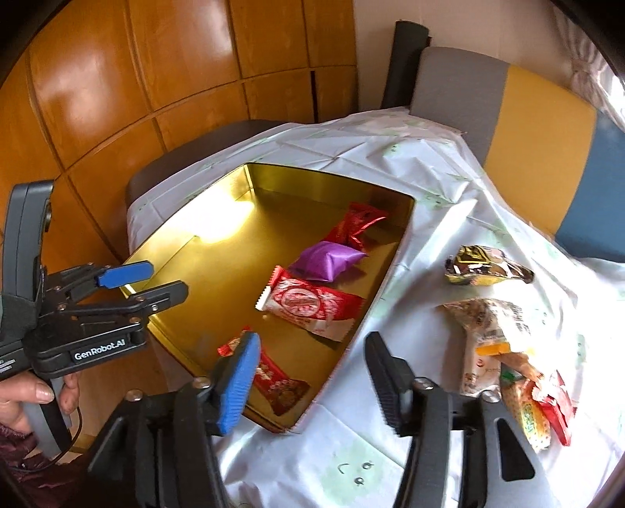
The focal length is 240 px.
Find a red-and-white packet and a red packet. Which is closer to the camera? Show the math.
Red-and-white packet: at (308, 302), depth ~ 20.9 cm
Red packet: at (272, 381), depth ~ 17.0 cm
Depths: 17.0 < 20.9
Closer: red packet
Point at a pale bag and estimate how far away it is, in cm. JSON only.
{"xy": [488, 332], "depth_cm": 14.6}
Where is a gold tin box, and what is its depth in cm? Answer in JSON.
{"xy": [219, 249], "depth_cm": 29.9}
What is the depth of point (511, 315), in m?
0.151
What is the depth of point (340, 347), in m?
0.203
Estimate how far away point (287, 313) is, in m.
0.212
